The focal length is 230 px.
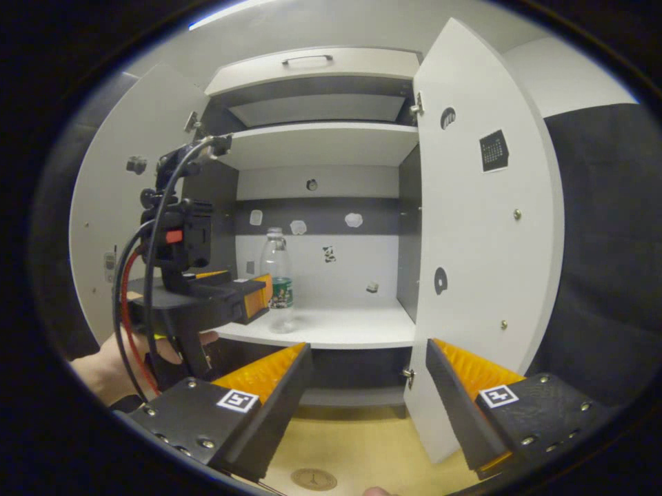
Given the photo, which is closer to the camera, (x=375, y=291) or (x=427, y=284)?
(x=427, y=284)

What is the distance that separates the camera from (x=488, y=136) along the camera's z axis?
143mm

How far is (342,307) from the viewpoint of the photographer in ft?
1.830

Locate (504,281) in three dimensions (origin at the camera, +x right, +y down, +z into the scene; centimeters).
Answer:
(14.2, 3.1, 13.9)

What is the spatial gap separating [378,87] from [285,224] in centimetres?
50.1

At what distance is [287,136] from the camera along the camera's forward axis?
402 mm

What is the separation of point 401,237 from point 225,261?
0.506m

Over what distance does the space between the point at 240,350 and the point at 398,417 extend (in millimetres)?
523

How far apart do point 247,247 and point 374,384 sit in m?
0.571

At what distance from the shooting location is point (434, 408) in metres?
0.228

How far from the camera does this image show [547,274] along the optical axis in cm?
9.0

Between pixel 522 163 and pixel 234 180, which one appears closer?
pixel 522 163

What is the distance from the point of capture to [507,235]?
0.452 feet

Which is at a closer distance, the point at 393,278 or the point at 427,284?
the point at 427,284

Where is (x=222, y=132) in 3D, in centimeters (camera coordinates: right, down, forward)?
(-31.2, -35.2, 47.0)

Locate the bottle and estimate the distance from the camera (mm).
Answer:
(277,275), 431 mm

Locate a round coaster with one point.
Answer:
(314, 479)

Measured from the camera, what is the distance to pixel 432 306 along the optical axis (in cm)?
29.6

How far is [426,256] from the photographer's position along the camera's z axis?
1.065 feet
